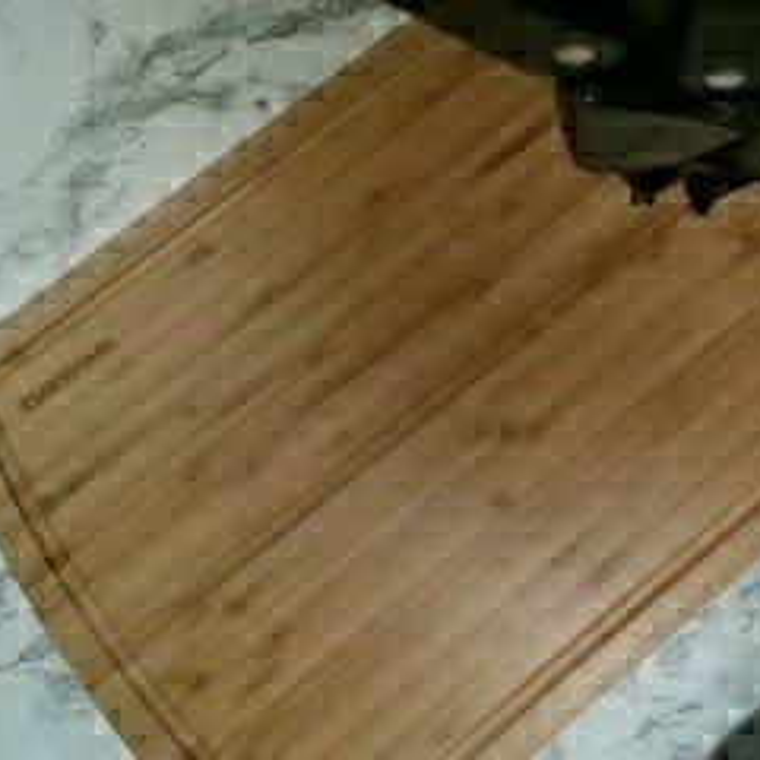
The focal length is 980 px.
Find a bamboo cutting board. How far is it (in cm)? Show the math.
Pixel: (451, 429)
Edge pixels: (270, 128), (658, 645)
Size in the image = sqrt((658 - 270)**2 + (645 - 128)**2) = 646 px
Real size ~ 29.3 cm
Depth = focal length * real size / size in the image = 980 * 29.3 / 646 = 44.4 cm
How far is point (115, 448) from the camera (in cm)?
43.6
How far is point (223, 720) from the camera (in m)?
0.41
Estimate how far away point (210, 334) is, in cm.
44.3
